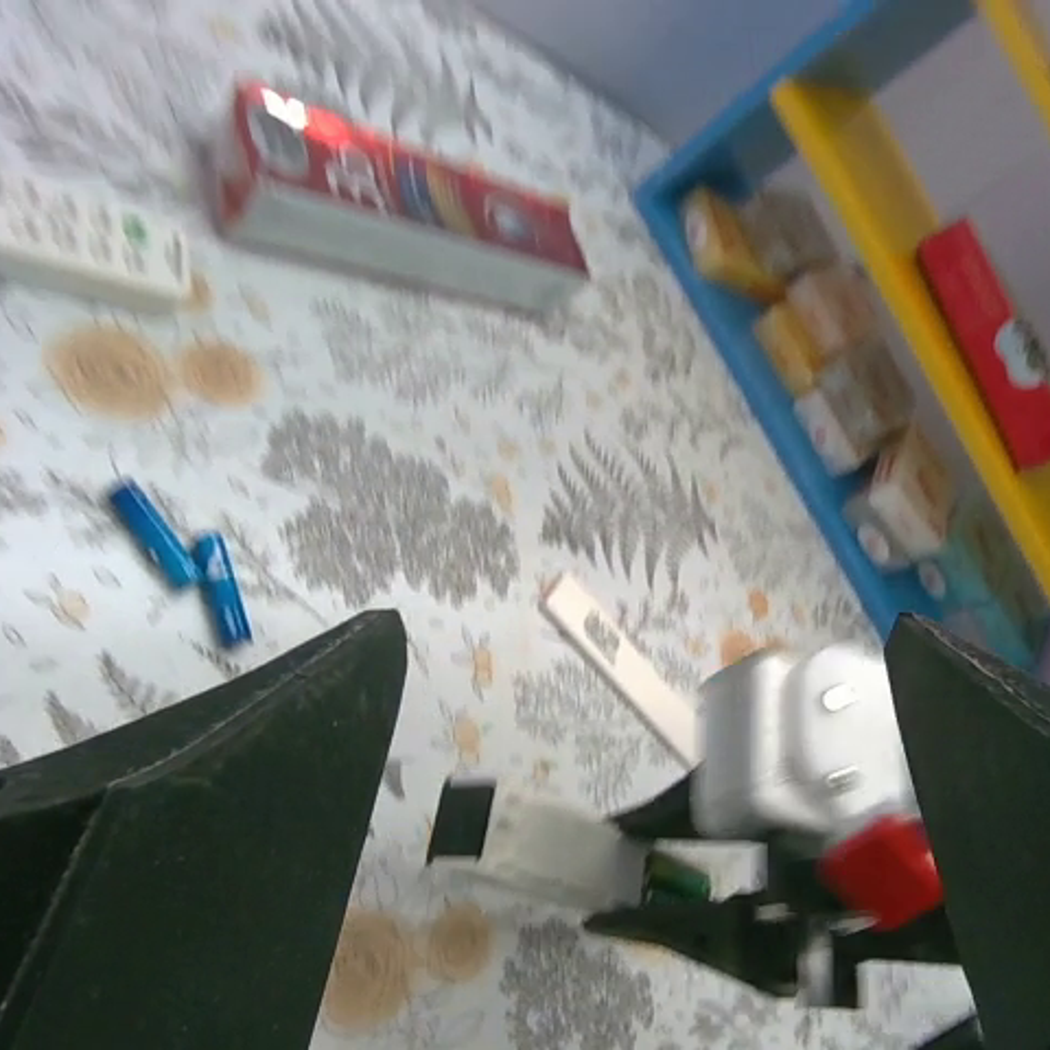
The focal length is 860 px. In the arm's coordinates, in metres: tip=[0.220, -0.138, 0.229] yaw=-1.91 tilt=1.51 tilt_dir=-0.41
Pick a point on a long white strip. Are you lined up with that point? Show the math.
Long white strip: at (567, 602)
Going straight down, the gripper lands at: (159, 847)
Error right in the picture ~ 0.151 m
Error up in the picture ~ 0.149 m
Picture right, in the arm's axes = (cos(yaw), sin(yaw)) = (cos(-1.91), sin(-1.91)) = (-0.333, -0.943)
Picture up, in the arm's axes = (-sin(yaw), cos(yaw)) = (0.943, -0.333)
Move = error right * picture right + error up * picture up = 0.151 * (-0.333, -0.943) + 0.149 * (0.943, -0.333) = (0.090, -0.192) m
New position = tip + move = (0.220, -0.138) + (0.090, -0.192) = (0.310, -0.330) m
Length of the move = sqrt(0.090**2 + (-0.192)**2) = 0.212 m
Lined up (within 0.02 m)? 0.212 >= 0.02, so no
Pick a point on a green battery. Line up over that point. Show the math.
Green battery: at (668, 876)
Going straight down, the gripper lands at: (159, 847)
Error right in the picture ~ 0.165 m
Error up in the picture ~ 0.010 m (measured in the arm's xy plane; from this camera angle, the point appears below the landing spot)
Picture right, in the arm's axes = (cos(yaw), sin(yaw)) = (cos(-1.91), sin(-1.91)) = (-0.333, -0.943)
Picture up, in the arm's axes = (-sin(yaw), cos(yaw)) = (0.943, -0.333)
Move = error right * picture right + error up * picture up = 0.165 * (-0.333, -0.943) + 0.010 * (0.943, -0.333) = (-0.046, -0.159) m
New position = tip + move = (0.220, -0.138) + (-0.046, -0.159) = (0.174, -0.297) m
Length of the move = sqrt((-0.046)**2 + (-0.159)**2) = 0.166 m
Lined up to begin with (within 0.02 m)? 0.166 >= 0.02, so no
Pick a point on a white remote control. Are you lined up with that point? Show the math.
White remote control: at (51, 235)
Going straight down, the gripper lands at: (159, 847)
Error right in the picture ~ -0.106 m
Error up in the picture ~ 0.187 m
Picture right, in the arm's axes = (cos(yaw), sin(yaw)) = (cos(-1.91), sin(-1.91)) = (-0.333, -0.943)
Picture up, in the arm's axes = (-sin(yaw), cos(yaw)) = (0.943, -0.333)
Move = error right * picture right + error up * picture up = -0.106 * (-0.333, -0.943) + 0.187 * (0.943, -0.333) = (0.212, 0.038) m
New position = tip + move = (0.220, -0.138) + (0.212, 0.038) = (0.432, -0.100) m
Length of the move = sqrt(0.212**2 + 0.038**2) = 0.215 m
Lined up (within 0.02 m)? 0.215 >= 0.02, so no
